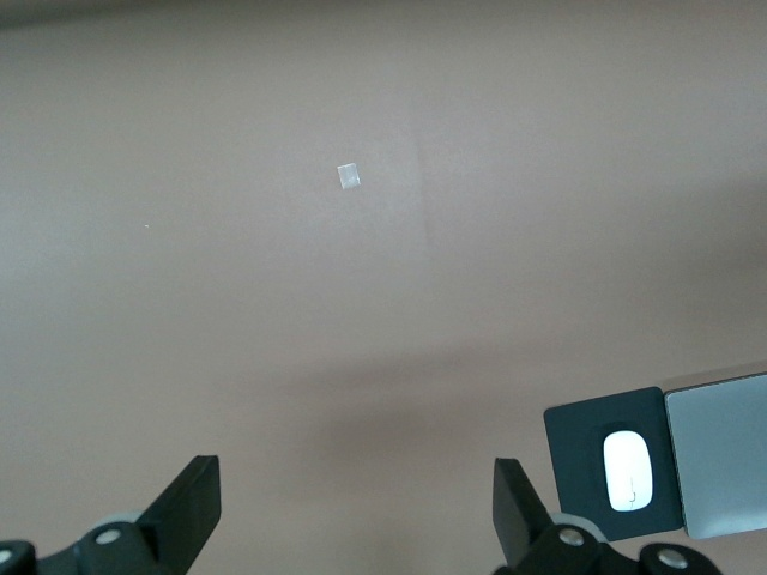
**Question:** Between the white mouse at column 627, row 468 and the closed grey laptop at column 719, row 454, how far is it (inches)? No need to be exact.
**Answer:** Best guess: 5 inches.

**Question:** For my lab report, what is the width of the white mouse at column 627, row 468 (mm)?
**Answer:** About 62 millimetres.

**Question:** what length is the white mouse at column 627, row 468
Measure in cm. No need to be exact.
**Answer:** Roughly 11 centimetres.

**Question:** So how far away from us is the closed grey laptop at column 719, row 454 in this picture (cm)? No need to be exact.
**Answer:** 62 centimetres from the camera.

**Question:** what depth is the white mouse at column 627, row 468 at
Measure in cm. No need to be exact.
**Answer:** Its depth is about 62 centimetres.

